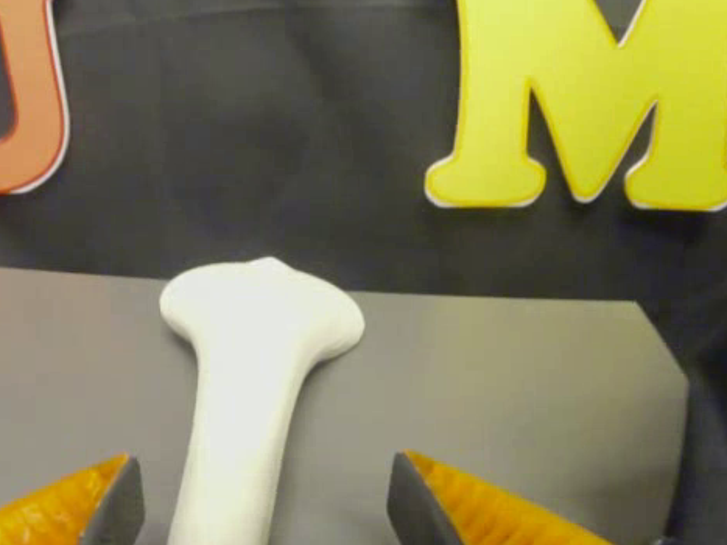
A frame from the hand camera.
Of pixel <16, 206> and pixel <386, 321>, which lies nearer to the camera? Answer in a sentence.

The nearer to the camera, of pixel <16, 206> and pixel <386, 321>, is pixel <386, 321>.

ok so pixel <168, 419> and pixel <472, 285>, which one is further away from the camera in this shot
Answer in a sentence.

Of pixel <168, 419> and pixel <472, 285>, the more distant from the viewpoint is pixel <472, 285>.

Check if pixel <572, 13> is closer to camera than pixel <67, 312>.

No

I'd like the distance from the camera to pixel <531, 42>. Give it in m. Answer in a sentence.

Pixel <531, 42> sits 0.368 meters from the camera.

